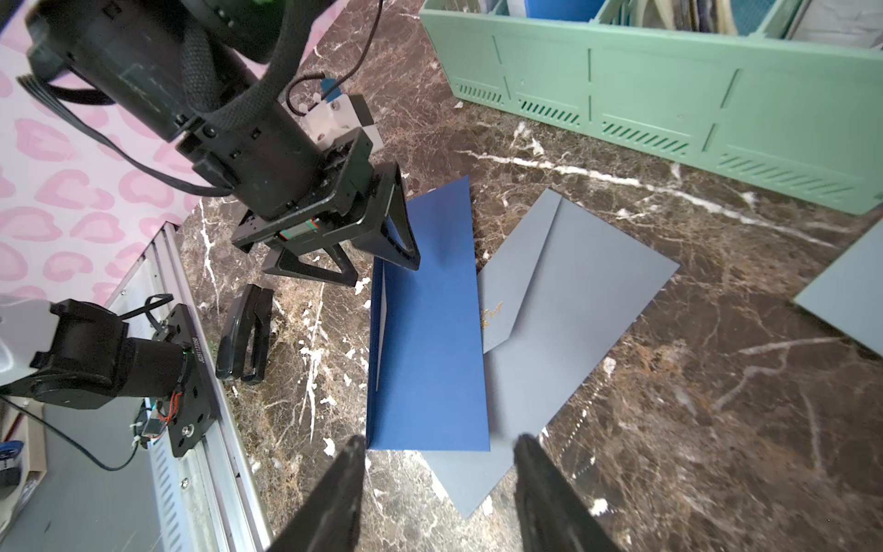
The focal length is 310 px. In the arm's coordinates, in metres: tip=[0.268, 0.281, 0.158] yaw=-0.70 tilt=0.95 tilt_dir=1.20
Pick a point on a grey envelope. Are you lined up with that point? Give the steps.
Grey envelope: pixel (583, 287)
Spot straight below the gripper: (525, 438)
Error right in the picture ≈ 0.054 m
Error up in the picture ≈ 0.096 m
Picture right, in the arm's axes = (cos(yaw), sin(yaw)) = (cos(-0.70), sin(-0.70)) = (0.765, -0.644)
Picture up, in the arm's axes = (-sin(yaw), cos(yaw)) = (0.644, 0.765)
Move = error right × picture right + error up × picture up = 0.054 × (0.765, -0.644) + 0.096 × (0.644, 0.765) = (0.103, 0.039) m
New position = tip + move = (0.268, 0.281) + (0.103, 0.039) = (0.371, 0.320) m
Length of the move = √(0.103² + 0.039²) = 0.110 m
Lined up (within 0.02 m)? 0.110 ≥ 0.02, so no
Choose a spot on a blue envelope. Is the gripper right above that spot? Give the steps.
Blue envelope: pixel (430, 344)
Spot straight below the gripper: (525, 438)
Error right in the picture ≈ -0.071 m
Error up in the picture ≈ 0.067 m
Picture right, in the arm's axes = (cos(yaw), sin(yaw)) = (cos(-0.70), sin(-0.70)) = (0.765, -0.644)
Picture up, in the arm's axes = (-sin(yaw), cos(yaw)) = (0.644, 0.765)
Move = error right × picture right + error up × picture up = -0.071 × (0.765, -0.644) + 0.067 × (0.644, 0.765) = (-0.011, 0.097) m
New position = tip + move = (0.268, 0.281) + (-0.011, 0.097) = (0.257, 0.378) m
Length of the move = √((-0.011)² + 0.097²) = 0.098 m
Lined up (within 0.02 m)? 0.098 ≥ 0.02, so no
